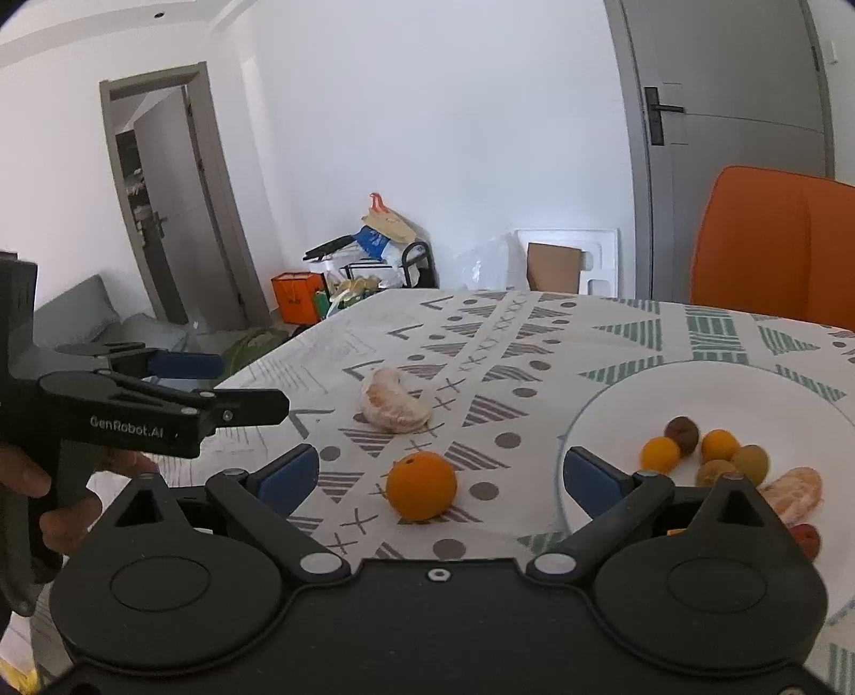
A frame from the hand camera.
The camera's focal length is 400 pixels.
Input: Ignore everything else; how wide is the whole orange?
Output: 4.3 cm
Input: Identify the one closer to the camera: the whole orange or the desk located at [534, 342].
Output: the whole orange
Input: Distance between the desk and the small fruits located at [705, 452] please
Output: 20.6 cm
